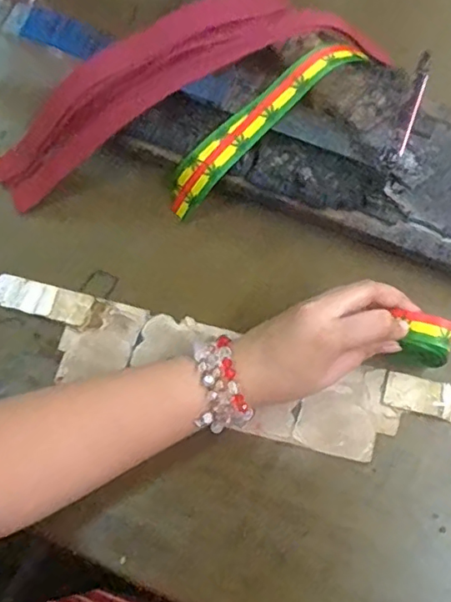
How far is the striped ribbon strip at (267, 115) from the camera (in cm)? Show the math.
Edge pixels: (172, 209), (358, 50)
True size ≈ 20.2 cm
Size in pixels = √((358 − 172)² + (209 − 50)²) = 245 px
Focal length ≈ 550 px
Distance from the camera = focal length × true size ÷ size in pixels = 550 × 20.2 ÷ 245 = 45.3 cm
